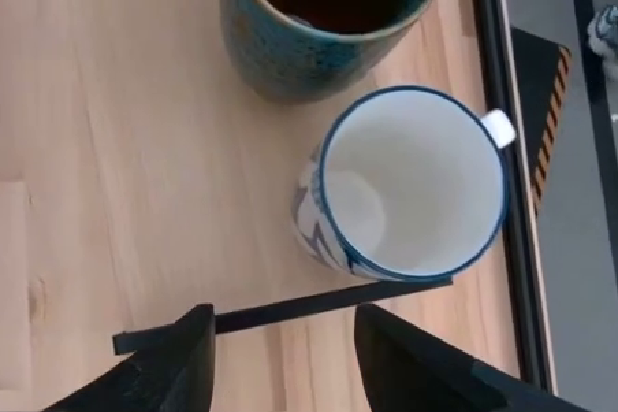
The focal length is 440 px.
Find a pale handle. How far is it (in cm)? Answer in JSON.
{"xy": [495, 122], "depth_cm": 20.9}
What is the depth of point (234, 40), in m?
0.236
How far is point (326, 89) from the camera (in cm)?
23.6
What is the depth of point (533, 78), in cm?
138.9
